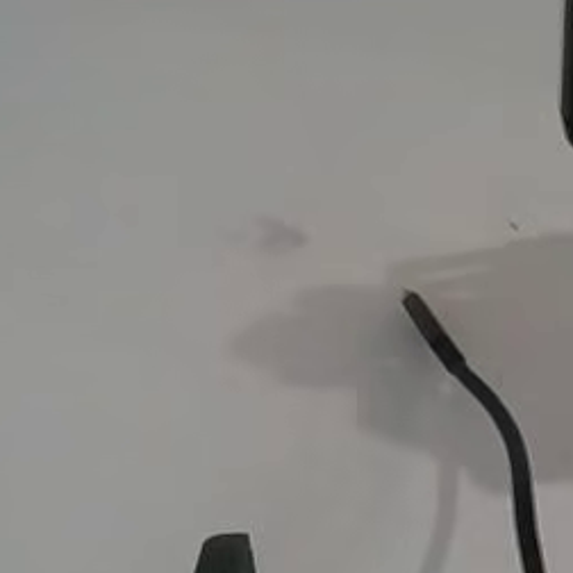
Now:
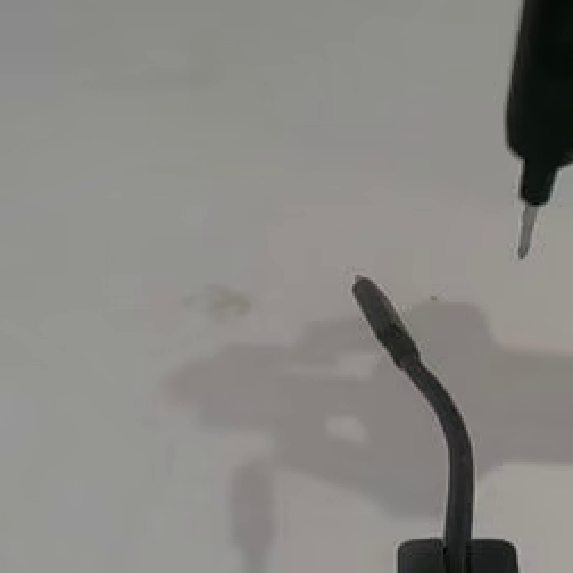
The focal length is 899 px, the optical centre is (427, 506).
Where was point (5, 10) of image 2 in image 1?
out of view
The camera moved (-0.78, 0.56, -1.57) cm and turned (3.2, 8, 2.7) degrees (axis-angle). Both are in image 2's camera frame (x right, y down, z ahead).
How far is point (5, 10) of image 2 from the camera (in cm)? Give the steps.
Same point in image 1: out of view, so can't triangulate
Depth ≈ 49.6 cm
